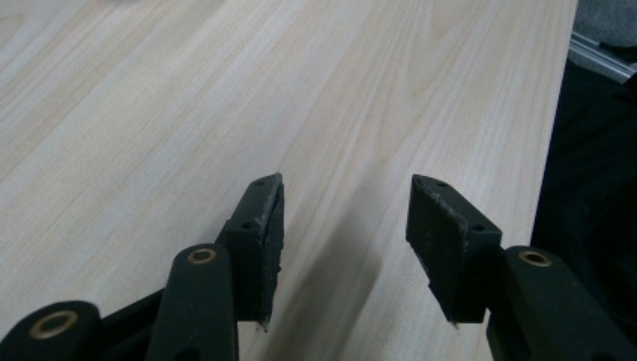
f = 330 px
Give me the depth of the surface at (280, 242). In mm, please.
95
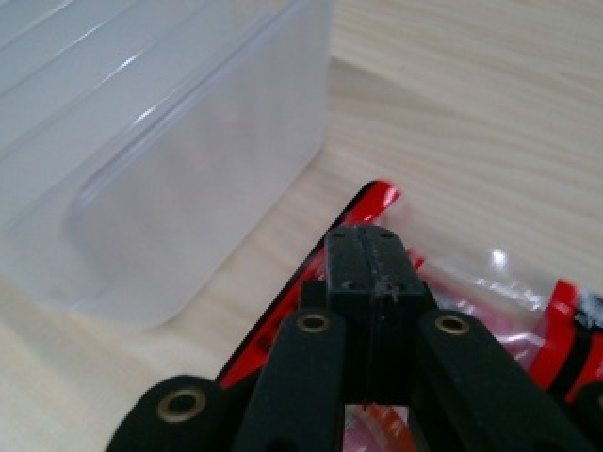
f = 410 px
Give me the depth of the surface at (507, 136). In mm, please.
203
